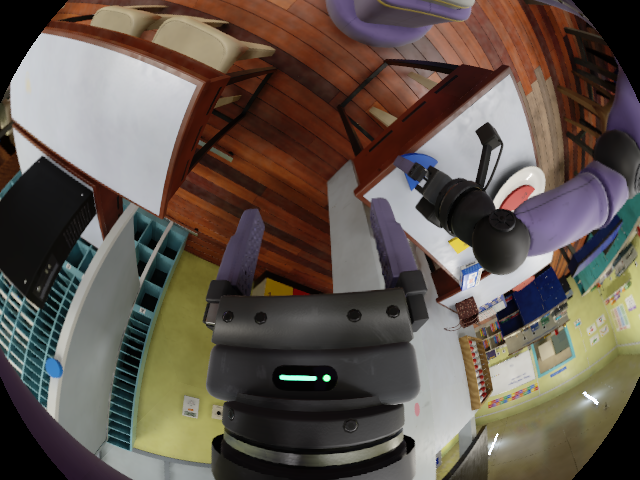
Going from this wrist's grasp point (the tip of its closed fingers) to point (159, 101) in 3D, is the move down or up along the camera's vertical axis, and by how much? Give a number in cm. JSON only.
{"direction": "up", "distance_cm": 20.1}

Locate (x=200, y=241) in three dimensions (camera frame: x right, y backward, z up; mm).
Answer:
(-1012, -1577, -13)

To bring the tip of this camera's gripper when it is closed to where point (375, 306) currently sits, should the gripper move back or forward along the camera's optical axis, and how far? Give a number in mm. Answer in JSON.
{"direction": "back", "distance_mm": 64}

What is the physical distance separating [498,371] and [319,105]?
22.233ft

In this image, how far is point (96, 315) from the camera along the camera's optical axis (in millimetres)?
385

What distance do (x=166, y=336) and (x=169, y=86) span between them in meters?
1.67

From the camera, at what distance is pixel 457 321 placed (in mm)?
1273

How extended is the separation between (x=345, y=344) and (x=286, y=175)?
119.1cm

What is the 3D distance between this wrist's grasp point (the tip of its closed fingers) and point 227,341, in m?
0.09

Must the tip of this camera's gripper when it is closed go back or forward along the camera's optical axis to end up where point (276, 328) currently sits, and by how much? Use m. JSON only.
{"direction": "back", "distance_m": 0.066}

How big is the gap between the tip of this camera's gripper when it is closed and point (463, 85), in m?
0.39

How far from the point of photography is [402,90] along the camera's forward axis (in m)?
0.78

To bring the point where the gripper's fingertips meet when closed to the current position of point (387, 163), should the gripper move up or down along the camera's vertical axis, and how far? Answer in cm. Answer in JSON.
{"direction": "up", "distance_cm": 11.3}

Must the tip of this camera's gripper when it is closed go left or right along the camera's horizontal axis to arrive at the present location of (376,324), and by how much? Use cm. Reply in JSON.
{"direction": "right", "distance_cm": 2.1}

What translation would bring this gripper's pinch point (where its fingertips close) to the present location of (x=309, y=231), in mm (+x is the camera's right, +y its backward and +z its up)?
(-72, -1377, 44)

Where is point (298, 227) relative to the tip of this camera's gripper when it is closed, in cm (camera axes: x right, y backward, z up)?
(-14.9, -134.6, 7.1)

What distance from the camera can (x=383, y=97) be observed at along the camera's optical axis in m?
0.82

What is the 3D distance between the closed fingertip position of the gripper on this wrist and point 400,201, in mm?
297

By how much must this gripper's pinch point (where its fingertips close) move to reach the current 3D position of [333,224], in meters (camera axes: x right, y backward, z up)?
(0.063, -0.794, 0.051)

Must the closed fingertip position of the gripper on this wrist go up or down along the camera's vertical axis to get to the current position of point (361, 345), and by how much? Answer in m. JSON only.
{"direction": "down", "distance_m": 0.049}
